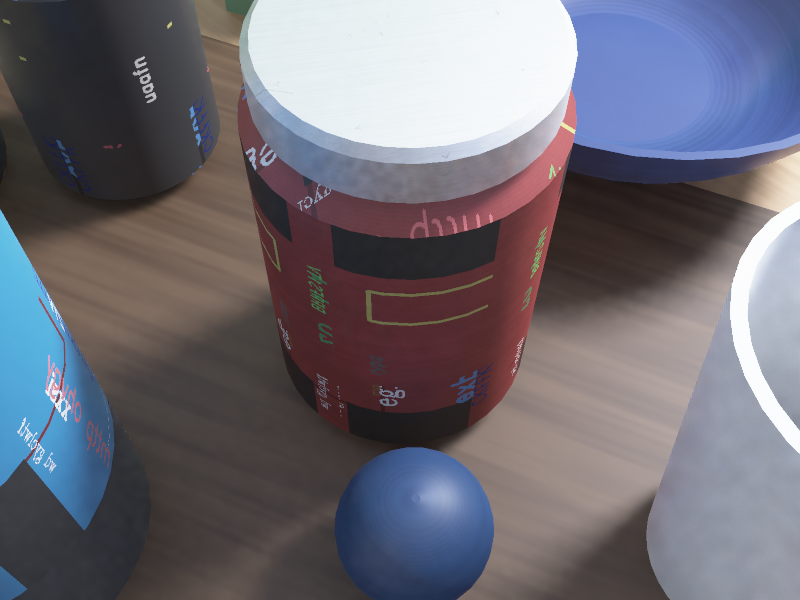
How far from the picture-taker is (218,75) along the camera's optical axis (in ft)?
1.129

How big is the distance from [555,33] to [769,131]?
0.530 feet

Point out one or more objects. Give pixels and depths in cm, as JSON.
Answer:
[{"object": "jar", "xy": [405, 196], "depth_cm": 16.9}]

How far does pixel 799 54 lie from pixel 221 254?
218 mm

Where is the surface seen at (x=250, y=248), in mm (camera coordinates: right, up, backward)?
(-49, 17, -299)

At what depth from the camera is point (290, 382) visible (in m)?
0.272

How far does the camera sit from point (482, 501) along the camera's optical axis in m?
0.219

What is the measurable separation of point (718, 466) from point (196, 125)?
0.199 meters

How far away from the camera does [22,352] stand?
0.163m

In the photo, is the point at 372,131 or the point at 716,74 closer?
the point at 372,131

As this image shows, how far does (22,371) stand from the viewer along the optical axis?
0.536ft

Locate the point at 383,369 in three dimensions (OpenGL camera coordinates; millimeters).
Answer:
(-4, -17, -219)

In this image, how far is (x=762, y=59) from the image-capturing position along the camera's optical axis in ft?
1.104

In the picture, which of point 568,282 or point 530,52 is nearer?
point 530,52

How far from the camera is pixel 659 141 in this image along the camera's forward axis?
0.321 metres

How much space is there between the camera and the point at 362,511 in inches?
8.38

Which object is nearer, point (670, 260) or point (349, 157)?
point (349, 157)
